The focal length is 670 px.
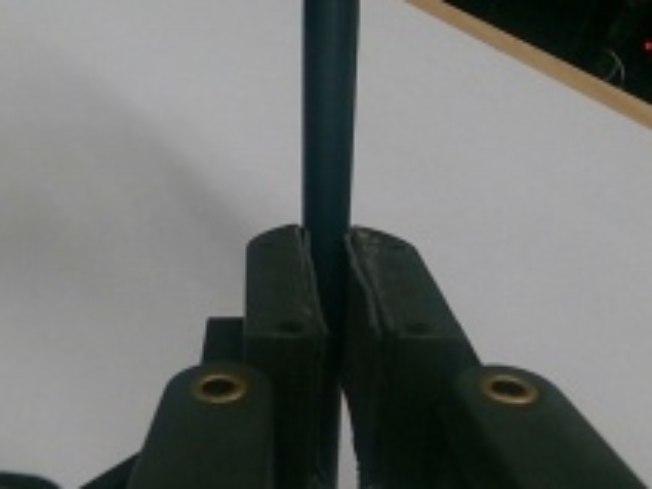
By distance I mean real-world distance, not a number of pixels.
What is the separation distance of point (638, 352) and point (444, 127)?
15.8 centimetres

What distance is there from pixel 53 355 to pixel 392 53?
1.015 feet

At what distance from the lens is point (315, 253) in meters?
0.09

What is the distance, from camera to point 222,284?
223mm

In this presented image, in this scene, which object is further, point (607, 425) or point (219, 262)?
point (219, 262)

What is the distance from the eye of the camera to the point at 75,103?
299mm

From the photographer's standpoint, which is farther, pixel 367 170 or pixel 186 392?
pixel 367 170

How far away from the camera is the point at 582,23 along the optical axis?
4.854ft

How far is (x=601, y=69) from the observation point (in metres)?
1.81

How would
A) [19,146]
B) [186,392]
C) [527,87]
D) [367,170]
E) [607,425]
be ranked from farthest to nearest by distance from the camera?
[527,87], [367,170], [19,146], [607,425], [186,392]

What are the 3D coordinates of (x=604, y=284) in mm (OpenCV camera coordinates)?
(109, 16, 272)

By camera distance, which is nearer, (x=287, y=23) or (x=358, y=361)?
(x=358, y=361)

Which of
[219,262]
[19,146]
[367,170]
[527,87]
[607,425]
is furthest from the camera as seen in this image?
[527,87]

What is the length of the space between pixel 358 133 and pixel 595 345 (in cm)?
15.1

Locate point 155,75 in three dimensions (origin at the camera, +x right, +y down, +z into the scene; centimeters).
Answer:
(-8.7, -8.6, 33.8)

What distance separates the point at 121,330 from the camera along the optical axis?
7.78 inches

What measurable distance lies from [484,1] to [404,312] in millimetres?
1470

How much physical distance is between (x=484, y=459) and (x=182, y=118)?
27.0 cm

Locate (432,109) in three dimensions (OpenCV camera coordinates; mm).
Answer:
(57, -73, 372)

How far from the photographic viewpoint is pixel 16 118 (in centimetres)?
27.8

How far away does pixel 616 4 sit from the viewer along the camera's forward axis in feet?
5.82

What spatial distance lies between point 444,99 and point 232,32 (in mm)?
132

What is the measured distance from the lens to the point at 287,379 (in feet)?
0.25
